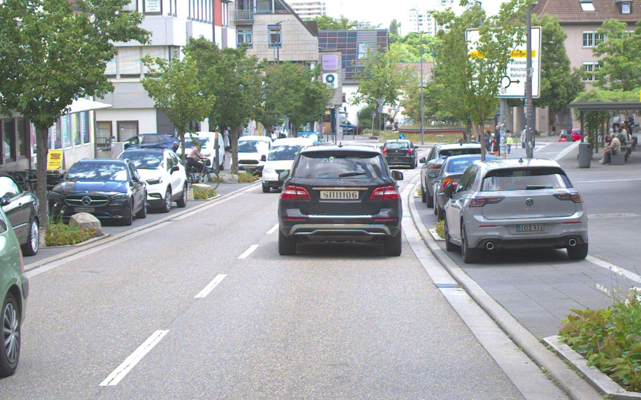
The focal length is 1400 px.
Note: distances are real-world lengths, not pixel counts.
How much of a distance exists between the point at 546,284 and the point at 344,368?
6838 mm

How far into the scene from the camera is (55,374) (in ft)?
32.6

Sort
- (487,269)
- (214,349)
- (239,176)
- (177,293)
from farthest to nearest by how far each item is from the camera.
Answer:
(239,176) → (487,269) → (177,293) → (214,349)

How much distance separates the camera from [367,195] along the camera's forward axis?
812 inches

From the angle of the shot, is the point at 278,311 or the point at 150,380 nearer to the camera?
the point at 150,380

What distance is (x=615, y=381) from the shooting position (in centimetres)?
917

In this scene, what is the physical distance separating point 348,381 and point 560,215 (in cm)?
1005

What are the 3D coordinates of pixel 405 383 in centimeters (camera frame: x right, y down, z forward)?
(58, 125, 952)

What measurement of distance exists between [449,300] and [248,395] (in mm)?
6493

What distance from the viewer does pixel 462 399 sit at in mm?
8857

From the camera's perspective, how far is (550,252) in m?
19.1

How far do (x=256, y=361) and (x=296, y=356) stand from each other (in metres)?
0.40

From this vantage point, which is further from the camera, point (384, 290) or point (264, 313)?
point (384, 290)

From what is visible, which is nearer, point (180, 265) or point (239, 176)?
point (180, 265)

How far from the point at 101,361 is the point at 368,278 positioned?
7.36 m

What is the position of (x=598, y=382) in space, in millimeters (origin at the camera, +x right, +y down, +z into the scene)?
(1850, 1214, 9298)

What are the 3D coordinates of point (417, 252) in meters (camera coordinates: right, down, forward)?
(1.58, 0.85, 22.63)

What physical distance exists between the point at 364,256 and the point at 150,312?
25.9 ft

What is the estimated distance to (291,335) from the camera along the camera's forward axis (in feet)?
39.6

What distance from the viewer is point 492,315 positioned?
13.8 meters

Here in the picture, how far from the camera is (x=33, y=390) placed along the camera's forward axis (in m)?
9.28

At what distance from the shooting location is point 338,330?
12416 millimetres

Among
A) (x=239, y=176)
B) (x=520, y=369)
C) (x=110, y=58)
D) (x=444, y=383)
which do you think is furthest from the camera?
(x=239, y=176)
